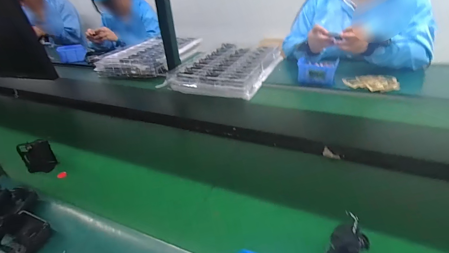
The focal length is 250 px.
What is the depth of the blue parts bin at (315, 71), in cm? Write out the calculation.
Opposite edges: (296, 64), (337, 66)
Physical size ≈ 14.0 cm
Apparent size = √((337 − 296)² + (66 − 64)²) = 41 px
Depth = focal length × physical size / apparent size = 250 × 14.0 / 41 = 85.4 cm
